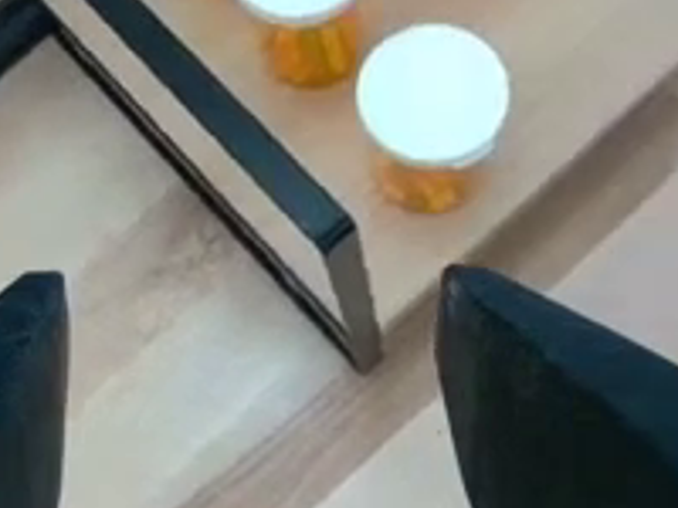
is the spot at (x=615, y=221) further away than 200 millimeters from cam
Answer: Yes.
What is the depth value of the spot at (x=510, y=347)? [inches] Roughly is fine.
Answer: Approximately 4 inches.
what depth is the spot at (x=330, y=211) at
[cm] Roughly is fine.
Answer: Maybe 26 centimeters.
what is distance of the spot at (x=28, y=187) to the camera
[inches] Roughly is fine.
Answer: It's 18 inches away.
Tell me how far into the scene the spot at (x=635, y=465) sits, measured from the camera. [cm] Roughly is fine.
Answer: Close to 8 centimeters.
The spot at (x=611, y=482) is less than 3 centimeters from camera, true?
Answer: No.
